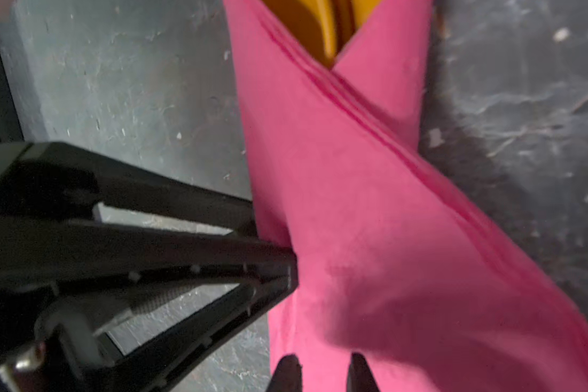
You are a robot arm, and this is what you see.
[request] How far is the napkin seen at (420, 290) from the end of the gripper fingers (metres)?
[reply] 0.035 m
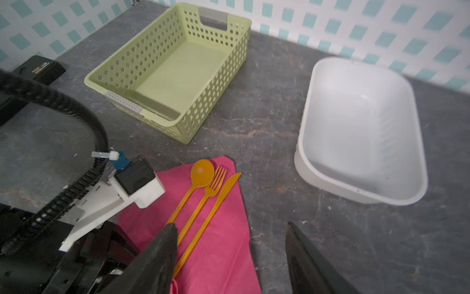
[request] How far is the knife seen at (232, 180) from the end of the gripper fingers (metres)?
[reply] 0.187 m
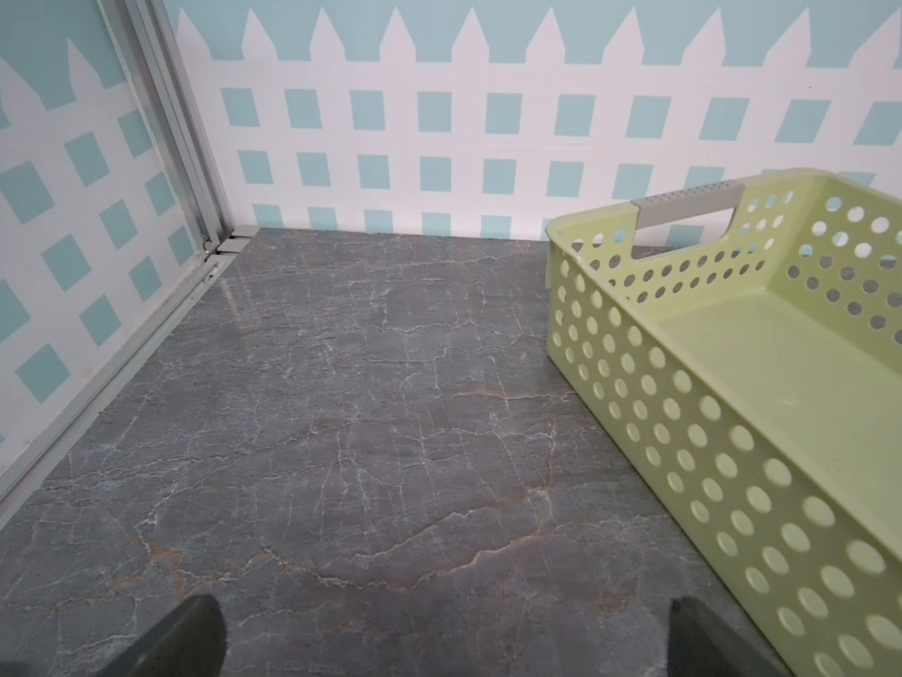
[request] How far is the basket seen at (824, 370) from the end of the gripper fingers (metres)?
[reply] 0.307 m
